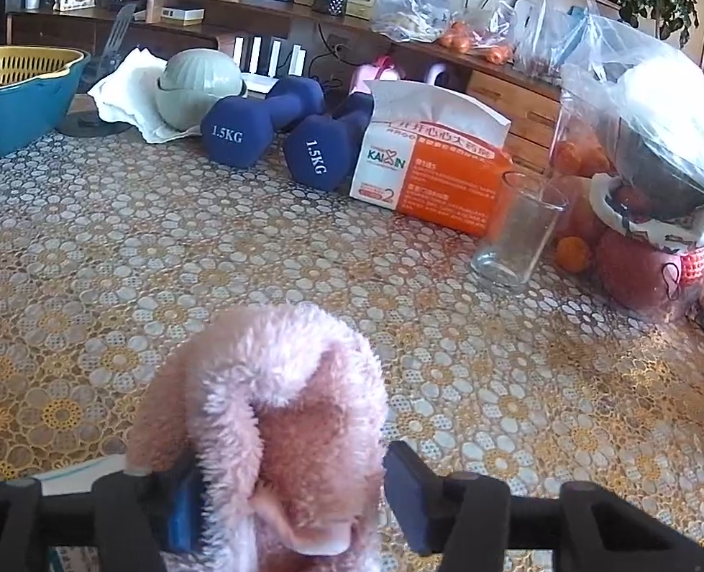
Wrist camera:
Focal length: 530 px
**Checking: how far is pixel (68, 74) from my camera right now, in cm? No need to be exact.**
40 centimeters.

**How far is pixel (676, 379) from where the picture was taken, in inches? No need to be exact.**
14 inches.

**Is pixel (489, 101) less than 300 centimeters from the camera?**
Yes.

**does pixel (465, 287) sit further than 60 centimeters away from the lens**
No.

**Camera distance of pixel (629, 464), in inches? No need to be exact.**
11 inches.

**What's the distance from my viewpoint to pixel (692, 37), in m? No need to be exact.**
1.27 meters.

